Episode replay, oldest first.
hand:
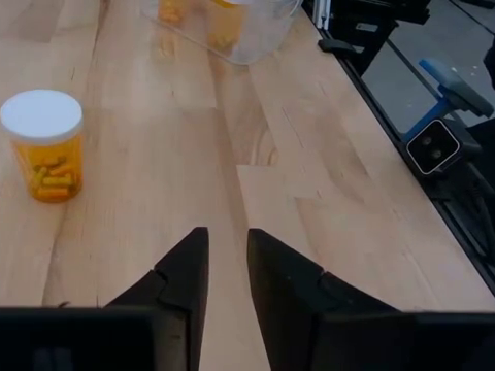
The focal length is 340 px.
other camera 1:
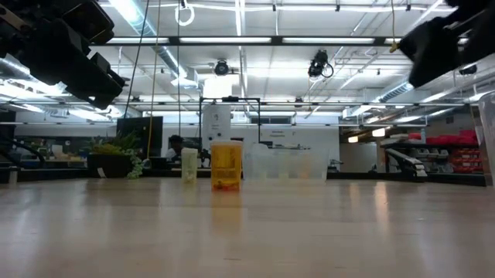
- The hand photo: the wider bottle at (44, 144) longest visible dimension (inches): 2.9
